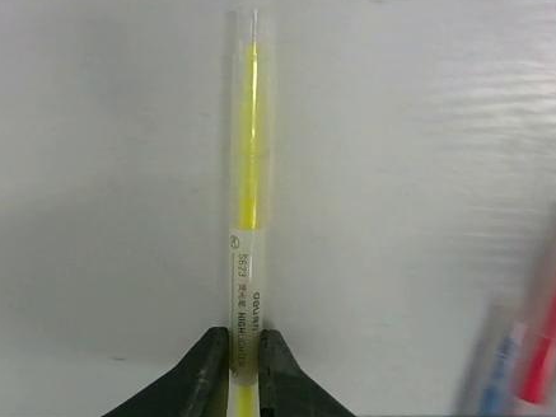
(1) Give an estimate of the overall length of the label at column 247, row 244.
Solution: 4.6 cm.
(2) Tell me the distance between the yellow pen at column 250, row 136 and the label at column 247, row 244.
Solution: 2.9 cm.
(3) please estimate depth for the label at column 247, row 244
Solution: 14.0 cm.
